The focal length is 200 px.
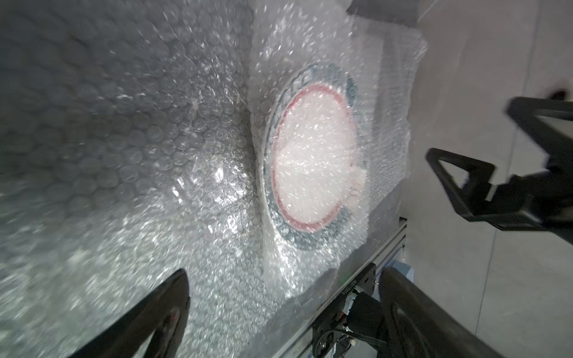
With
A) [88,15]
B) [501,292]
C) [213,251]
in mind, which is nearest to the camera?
[88,15]

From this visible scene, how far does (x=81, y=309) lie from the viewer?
118 mm

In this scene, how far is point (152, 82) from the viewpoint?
0.127 m

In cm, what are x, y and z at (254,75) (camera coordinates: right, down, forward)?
(-2.7, -8.1, 17.4)

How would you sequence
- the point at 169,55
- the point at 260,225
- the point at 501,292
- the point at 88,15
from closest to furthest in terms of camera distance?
the point at 88,15 → the point at 169,55 → the point at 260,225 → the point at 501,292

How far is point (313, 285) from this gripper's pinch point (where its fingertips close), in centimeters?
21.6

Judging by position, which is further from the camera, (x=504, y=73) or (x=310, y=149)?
(x=504, y=73)

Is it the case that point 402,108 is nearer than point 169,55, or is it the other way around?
point 169,55

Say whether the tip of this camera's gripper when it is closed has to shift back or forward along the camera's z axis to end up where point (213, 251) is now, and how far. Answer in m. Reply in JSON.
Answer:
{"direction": "forward", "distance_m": 0.075}

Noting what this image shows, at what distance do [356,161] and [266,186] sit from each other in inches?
7.01

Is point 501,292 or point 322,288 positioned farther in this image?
point 501,292

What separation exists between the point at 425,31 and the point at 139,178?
63.8 cm

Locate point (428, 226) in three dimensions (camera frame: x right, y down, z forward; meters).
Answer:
(0.396, 0.133, 0.553)

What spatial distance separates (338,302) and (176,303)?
1.031 feet

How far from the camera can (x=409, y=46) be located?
1.344ft

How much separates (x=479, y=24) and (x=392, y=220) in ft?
1.416

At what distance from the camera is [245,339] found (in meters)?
0.208

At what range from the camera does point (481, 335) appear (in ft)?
1.664

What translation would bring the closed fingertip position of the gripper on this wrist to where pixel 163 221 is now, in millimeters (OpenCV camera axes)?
(-86, -19, 46)

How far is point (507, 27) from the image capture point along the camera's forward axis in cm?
39.2

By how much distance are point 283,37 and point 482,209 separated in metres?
0.263

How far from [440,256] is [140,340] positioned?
2.264ft

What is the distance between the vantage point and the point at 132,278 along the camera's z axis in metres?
0.133

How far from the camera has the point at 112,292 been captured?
0.126m

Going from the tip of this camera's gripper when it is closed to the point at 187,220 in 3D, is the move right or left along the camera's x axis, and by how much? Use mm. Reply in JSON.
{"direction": "left", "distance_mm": 74}

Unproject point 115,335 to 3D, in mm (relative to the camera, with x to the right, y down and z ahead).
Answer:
(-51, 45, 60)

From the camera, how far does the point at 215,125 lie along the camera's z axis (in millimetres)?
157
